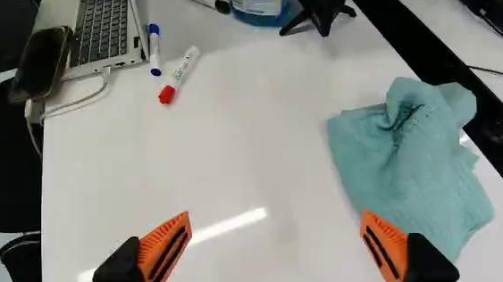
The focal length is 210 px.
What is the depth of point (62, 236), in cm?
27.0
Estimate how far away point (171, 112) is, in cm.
33.9
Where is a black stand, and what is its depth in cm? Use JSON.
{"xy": [305, 14], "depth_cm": 37.1}
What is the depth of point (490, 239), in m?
0.26
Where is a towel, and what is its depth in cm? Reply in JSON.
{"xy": [405, 168], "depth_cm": 25.0}
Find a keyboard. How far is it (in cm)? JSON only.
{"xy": [101, 28], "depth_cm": 40.0}
